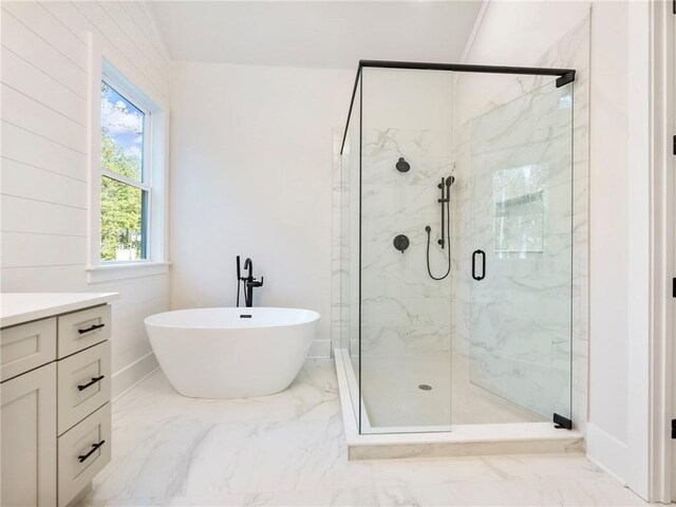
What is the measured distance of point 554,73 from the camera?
5.99ft

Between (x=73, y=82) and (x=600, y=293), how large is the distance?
3.11 m

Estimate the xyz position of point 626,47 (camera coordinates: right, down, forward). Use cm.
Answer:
(128, -92, 146)

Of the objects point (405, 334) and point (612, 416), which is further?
point (405, 334)

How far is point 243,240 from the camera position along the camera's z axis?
3213 millimetres

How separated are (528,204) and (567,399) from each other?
3.87 feet

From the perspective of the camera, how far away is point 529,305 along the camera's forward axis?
7.11 ft

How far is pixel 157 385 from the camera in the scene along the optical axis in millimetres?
2521

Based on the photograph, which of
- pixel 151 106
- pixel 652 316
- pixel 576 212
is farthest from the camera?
pixel 151 106

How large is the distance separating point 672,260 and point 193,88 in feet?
12.0

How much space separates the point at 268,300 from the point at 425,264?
5.28ft

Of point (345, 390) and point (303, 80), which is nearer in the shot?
point (345, 390)

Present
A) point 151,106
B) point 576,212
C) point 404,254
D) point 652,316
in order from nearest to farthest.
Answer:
point 652,316 < point 576,212 < point 404,254 < point 151,106

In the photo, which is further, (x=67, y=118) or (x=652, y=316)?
(x=67, y=118)

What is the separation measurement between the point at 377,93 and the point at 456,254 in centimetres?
136

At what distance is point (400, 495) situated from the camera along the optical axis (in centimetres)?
137

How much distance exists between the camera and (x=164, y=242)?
3.06 metres

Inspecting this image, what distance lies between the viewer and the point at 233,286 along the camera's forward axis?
3193mm

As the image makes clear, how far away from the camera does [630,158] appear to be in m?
1.43

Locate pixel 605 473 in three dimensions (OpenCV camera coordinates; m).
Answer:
(1.24, 1.02, 1.52)

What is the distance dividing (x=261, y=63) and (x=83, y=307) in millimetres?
2829

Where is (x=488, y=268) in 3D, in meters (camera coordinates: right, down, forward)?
(1.15, 0.12, 2.52)

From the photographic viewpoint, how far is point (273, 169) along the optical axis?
3.22 meters
